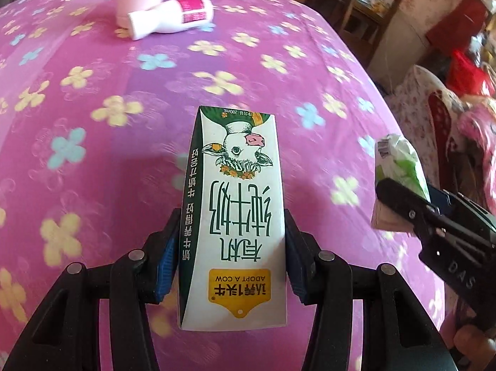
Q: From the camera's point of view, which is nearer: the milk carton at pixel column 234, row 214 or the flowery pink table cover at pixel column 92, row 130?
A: The milk carton.
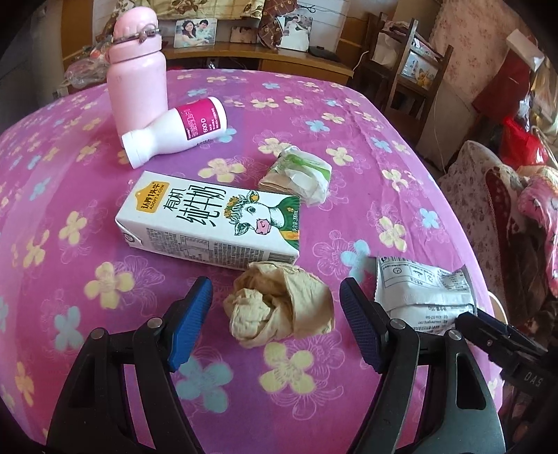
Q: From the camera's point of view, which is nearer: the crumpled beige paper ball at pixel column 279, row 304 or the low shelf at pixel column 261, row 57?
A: The crumpled beige paper ball.
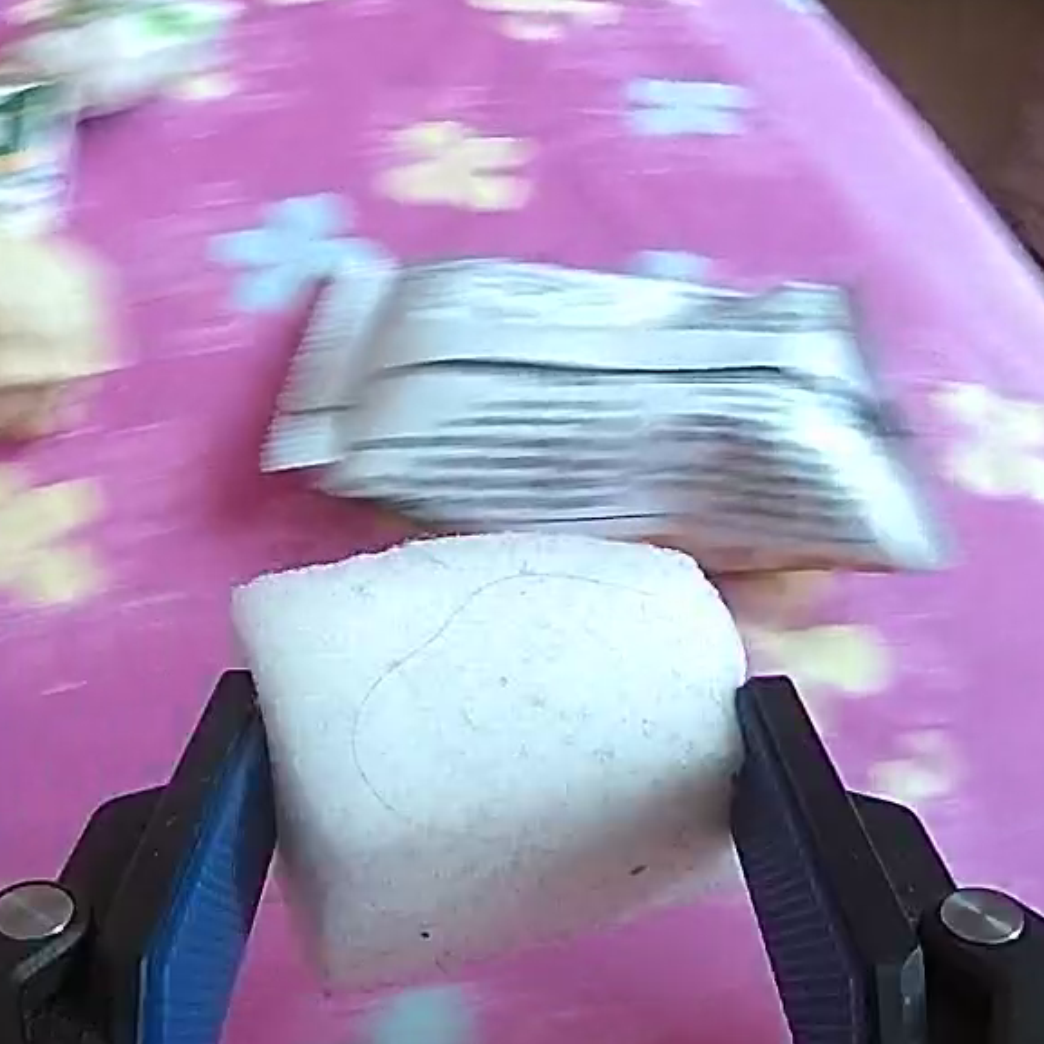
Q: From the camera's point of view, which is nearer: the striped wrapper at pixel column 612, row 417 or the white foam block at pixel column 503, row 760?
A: The white foam block.
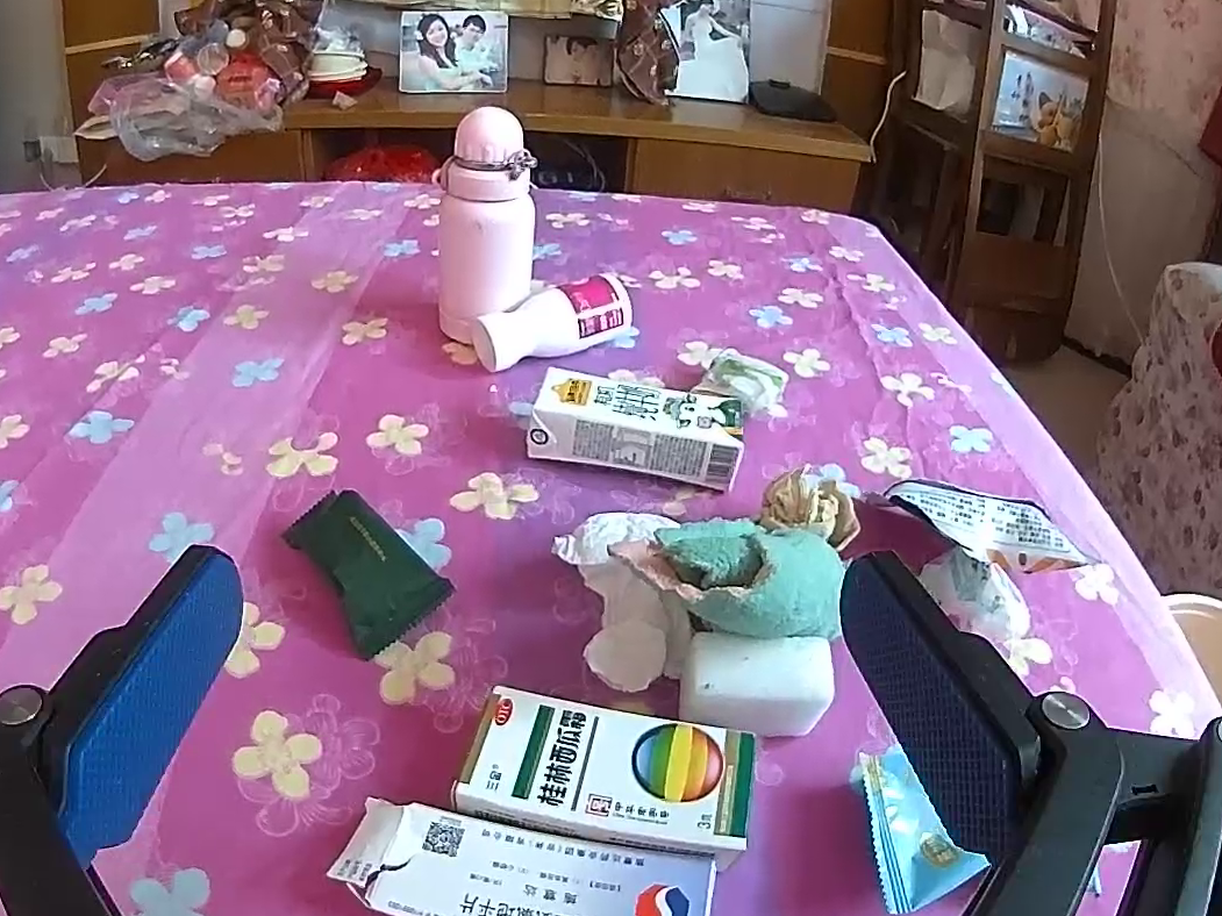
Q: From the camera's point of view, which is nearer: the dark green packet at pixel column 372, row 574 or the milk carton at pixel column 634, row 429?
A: The dark green packet.
